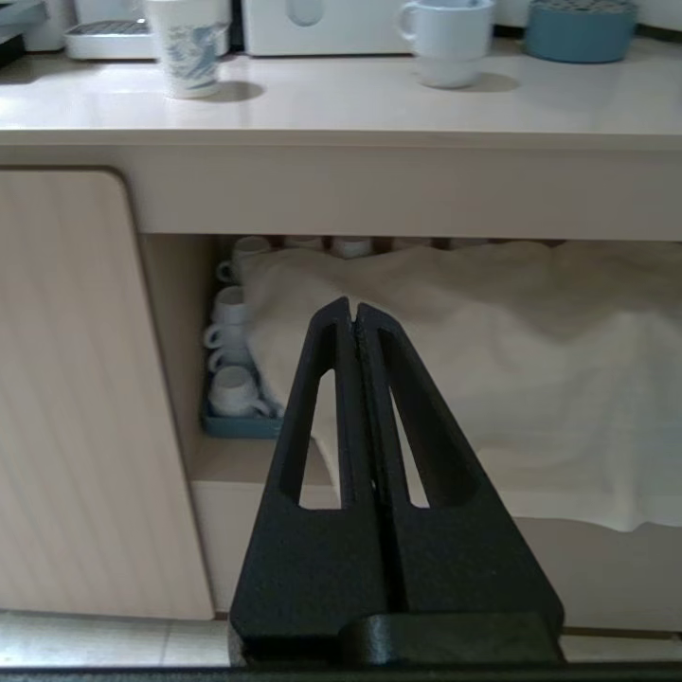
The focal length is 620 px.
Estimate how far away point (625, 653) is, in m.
1.031
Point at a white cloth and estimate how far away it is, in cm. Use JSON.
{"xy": [591, 339], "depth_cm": 78.9}
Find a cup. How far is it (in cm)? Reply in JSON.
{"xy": [448, 44], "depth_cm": 59.5}
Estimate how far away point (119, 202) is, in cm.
57.8
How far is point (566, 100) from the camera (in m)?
0.593
